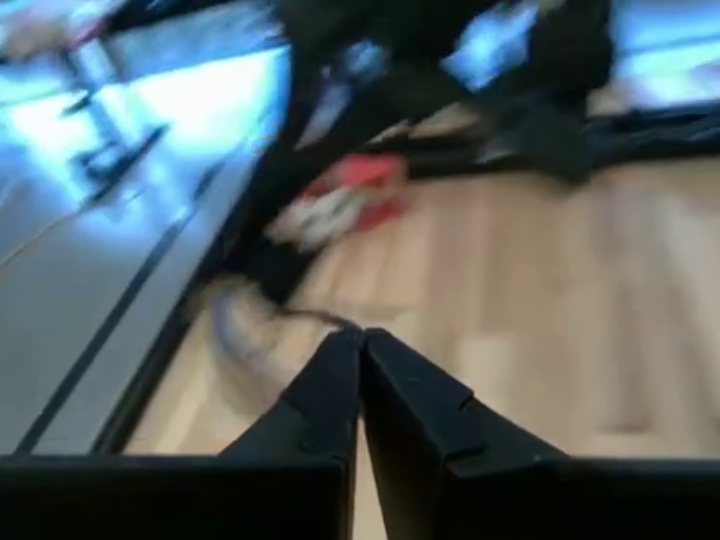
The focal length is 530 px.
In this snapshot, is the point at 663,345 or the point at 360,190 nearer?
the point at 663,345

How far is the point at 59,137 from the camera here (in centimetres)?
358.2

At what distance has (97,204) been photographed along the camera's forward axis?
273.7 cm

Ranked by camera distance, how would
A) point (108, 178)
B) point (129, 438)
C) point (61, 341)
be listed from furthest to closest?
point (108, 178), point (61, 341), point (129, 438)

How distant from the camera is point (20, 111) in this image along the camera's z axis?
162.37 inches

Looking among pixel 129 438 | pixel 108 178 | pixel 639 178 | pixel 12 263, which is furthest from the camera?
pixel 108 178

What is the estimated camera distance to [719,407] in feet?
1.183

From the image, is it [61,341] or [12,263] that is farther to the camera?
[12,263]

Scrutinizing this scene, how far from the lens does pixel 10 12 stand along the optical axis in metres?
1.963

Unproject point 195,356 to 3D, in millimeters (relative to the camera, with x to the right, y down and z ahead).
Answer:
(-163, 85, 507)

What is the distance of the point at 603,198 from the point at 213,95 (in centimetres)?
334.0

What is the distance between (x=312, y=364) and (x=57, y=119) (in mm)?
4488

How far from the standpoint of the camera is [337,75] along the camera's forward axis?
194 mm

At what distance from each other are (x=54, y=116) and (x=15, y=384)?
2.783 meters

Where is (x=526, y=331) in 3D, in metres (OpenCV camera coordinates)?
(0.132, 0.050, 0.438)

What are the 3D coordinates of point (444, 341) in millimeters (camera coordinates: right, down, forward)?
(69, 60, 450)

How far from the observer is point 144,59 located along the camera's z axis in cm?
354.2

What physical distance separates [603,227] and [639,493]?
1.674 feet

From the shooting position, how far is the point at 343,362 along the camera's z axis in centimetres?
8.6

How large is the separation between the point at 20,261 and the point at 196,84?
180.4 centimetres

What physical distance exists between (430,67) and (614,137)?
0.437 m

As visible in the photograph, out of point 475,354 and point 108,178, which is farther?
point 108,178

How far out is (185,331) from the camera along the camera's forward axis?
1.749ft
